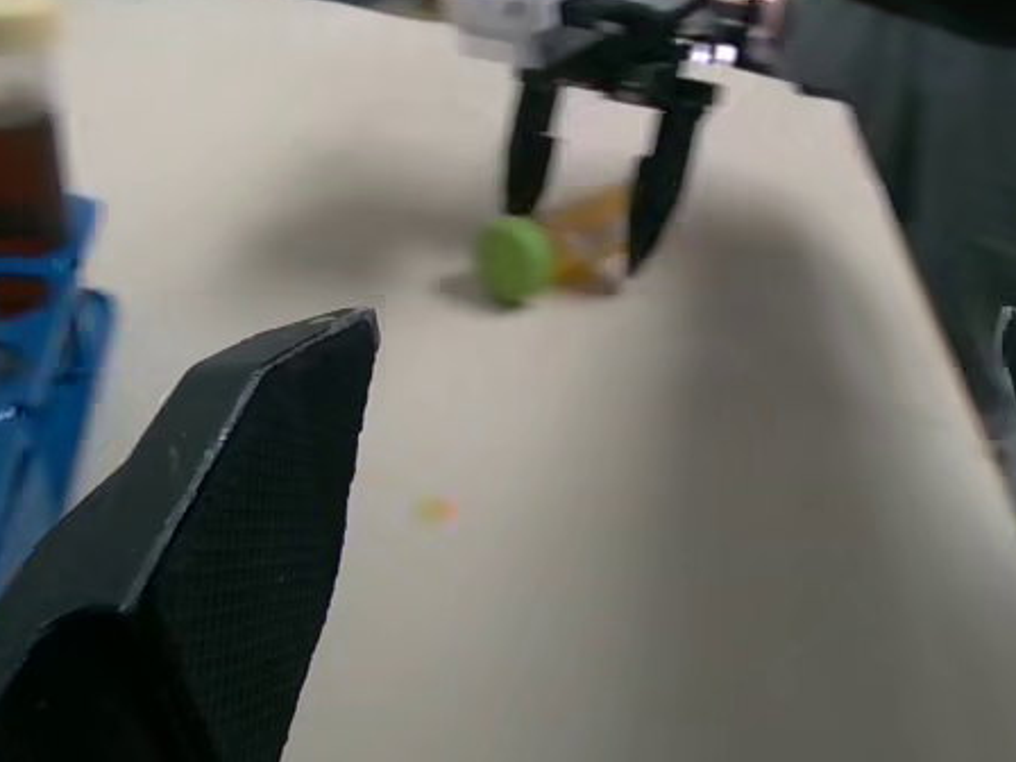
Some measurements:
The green cap at (515, 248) has a width of 1.2 in.
Seen from the camera, the green cap at (515, 248) lies at a depth of 13.4 in.
